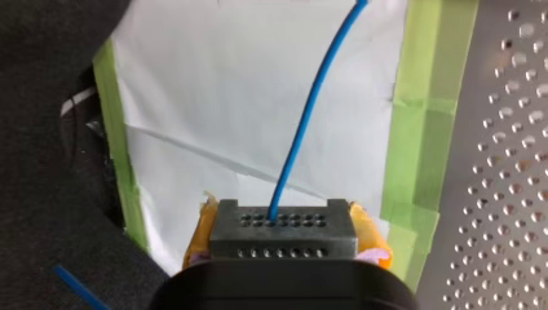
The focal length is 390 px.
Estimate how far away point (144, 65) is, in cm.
49.0
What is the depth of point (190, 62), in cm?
44.6
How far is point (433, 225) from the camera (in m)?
0.359
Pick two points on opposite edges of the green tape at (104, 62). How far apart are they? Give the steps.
Real size ≈ 31.1 cm
Edge pixels: (101, 49), (136, 241)
Size in the image = √((136 − 101)² + (241 − 49)²) = 195 px
